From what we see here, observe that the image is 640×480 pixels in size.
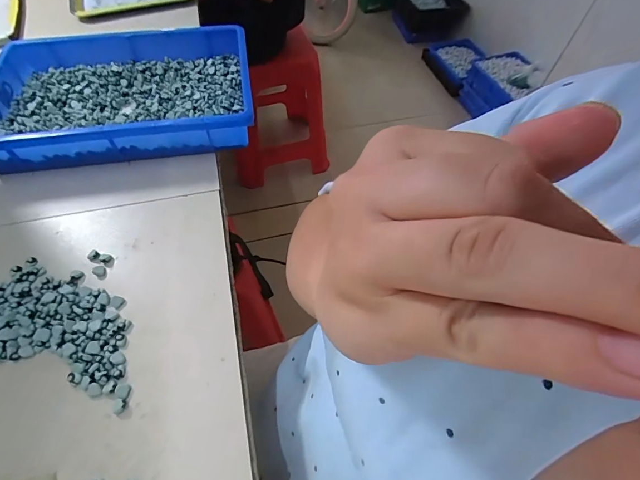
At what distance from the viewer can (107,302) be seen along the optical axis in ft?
1.14

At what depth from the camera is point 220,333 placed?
0.34 meters

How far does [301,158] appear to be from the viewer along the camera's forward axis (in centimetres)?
148.0

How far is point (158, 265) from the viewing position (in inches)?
14.98

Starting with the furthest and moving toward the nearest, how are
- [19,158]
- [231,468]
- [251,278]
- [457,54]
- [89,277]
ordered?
[457,54], [251,278], [19,158], [89,277], [231,468]

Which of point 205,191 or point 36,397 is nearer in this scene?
point 36,397

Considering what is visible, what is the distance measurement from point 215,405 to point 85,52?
600 mm

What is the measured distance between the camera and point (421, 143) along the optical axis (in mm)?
109

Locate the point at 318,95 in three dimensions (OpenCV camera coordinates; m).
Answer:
(-0.013, -0.601, 1.437)

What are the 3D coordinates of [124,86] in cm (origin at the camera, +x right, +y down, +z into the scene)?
(-31.6, -24.7, 53.6)

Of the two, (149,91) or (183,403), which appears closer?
(183,403)

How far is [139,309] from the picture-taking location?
1.142ft

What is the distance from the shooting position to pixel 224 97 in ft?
1.66

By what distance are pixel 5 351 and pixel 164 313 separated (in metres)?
0.15

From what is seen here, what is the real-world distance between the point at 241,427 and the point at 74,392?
0.16 m

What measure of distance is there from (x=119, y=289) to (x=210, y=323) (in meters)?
0.11

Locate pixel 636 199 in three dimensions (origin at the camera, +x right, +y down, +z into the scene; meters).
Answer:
(0.149, -0.019, 0.174)

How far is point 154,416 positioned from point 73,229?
25.3 cm

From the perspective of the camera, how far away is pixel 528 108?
215 mm

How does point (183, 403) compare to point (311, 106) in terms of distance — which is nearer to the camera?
point (183, 403)

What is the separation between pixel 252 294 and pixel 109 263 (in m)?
0.37

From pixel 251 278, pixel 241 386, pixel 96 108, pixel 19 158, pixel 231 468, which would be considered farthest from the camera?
pixel 251 278

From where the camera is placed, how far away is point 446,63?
201.9 centimetres
